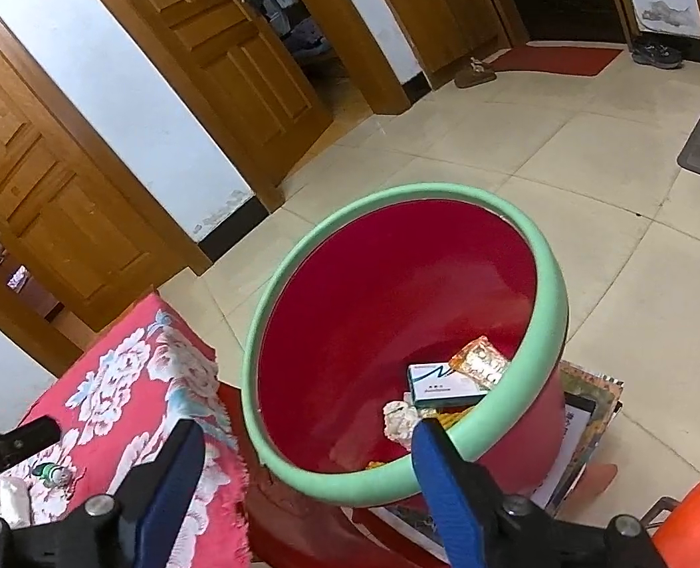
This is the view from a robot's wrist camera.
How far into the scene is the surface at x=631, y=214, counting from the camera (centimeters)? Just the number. 86.1
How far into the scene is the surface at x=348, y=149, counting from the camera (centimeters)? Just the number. 200.6
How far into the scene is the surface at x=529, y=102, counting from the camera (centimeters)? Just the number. 151.2
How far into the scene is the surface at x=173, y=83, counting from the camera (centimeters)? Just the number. 146.4
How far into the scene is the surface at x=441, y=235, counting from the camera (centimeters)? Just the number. 34.1
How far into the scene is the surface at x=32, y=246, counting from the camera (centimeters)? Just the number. 168.8
